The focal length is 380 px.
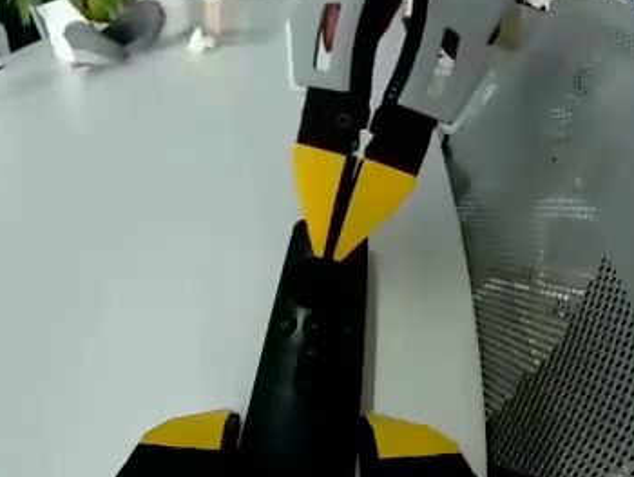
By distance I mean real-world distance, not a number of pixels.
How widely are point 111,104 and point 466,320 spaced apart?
0.39 meters

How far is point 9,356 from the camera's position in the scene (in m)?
0.13

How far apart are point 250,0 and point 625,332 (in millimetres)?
660

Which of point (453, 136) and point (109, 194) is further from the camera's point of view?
point (453, 136)

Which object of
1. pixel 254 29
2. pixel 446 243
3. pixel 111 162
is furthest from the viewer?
pixel 254 29

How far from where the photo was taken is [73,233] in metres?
0.20

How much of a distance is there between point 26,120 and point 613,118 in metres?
0.54

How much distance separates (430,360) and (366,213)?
0.07 metres

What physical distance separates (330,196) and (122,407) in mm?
119

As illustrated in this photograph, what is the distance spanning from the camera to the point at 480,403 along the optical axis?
0.13 m

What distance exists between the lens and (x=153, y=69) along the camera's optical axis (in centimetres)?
44.6

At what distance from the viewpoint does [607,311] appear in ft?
0.40

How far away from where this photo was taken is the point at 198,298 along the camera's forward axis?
0.559 ft

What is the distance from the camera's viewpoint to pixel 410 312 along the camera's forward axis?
0.547 feet

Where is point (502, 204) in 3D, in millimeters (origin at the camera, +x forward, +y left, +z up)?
(203, -107, 19)

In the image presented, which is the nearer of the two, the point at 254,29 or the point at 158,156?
the point at 158,156

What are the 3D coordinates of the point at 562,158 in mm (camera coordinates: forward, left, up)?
(167, -128, 40)

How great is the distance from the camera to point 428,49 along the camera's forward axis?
120 millimetres

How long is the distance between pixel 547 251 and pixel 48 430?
9.30 inches

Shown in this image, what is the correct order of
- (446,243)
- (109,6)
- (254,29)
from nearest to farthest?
(446,243)
(109,6)
(254,29)

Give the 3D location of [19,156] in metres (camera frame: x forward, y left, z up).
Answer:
(0.276, 0.281, 0.075)

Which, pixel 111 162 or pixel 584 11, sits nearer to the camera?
pixel 584 11

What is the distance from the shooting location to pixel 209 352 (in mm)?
149
